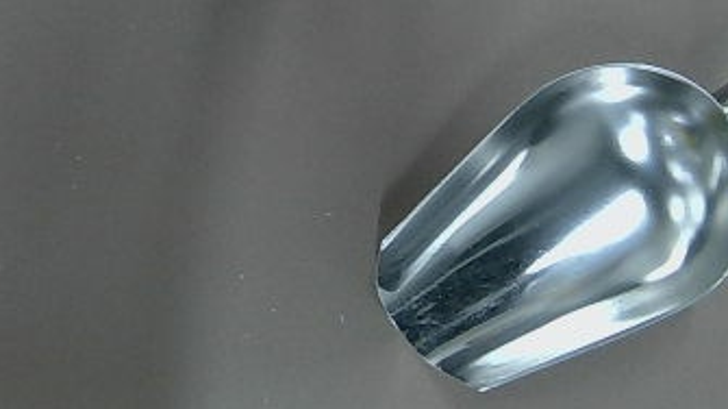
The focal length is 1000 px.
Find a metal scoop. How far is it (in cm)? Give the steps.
Pixel: (570, 231)
Endpoints: (634, 64), (725, 278)
Size in the image = sqrt((725 - 634)^2 + (278 - 64)^2) = 233 px
Physical size ≈ 8.6 cm
Depth = focal length * physical size / size in the image = 1000 * 8.6 / 233 = 36.9 cm
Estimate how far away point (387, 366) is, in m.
0.407
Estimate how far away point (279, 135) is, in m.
0.414
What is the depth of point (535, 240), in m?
0.389
